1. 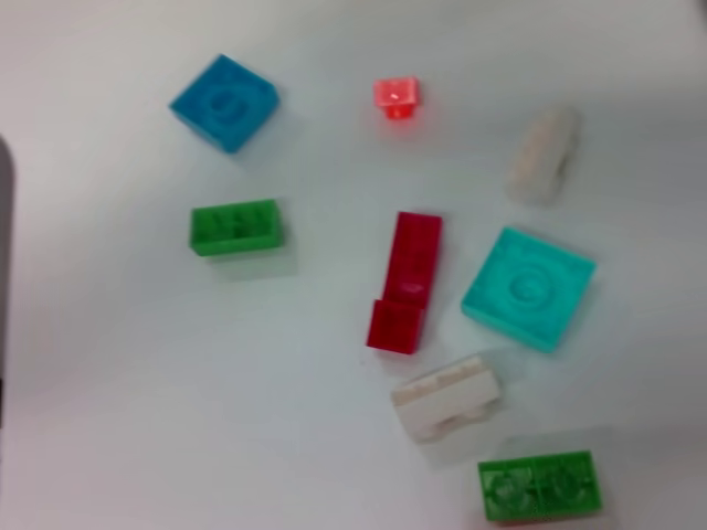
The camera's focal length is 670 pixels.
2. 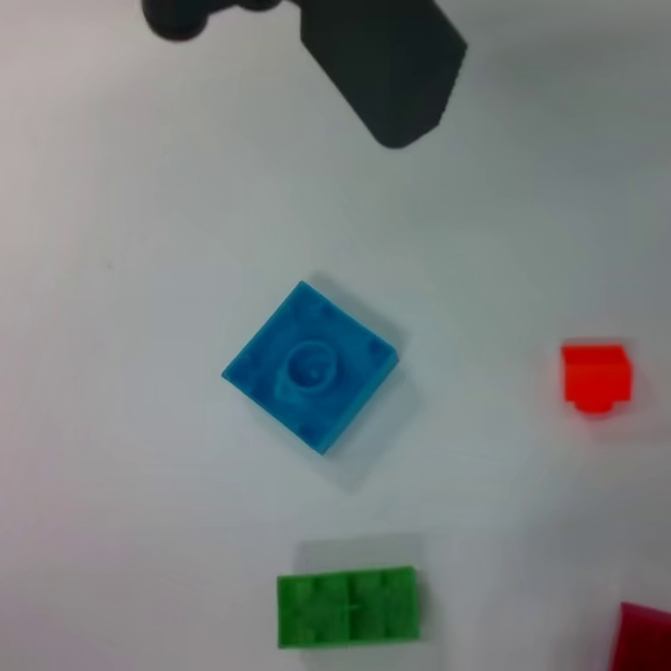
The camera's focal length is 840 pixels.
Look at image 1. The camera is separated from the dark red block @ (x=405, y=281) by 224 millimetres.
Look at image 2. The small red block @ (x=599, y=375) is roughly 16 millimetres across.
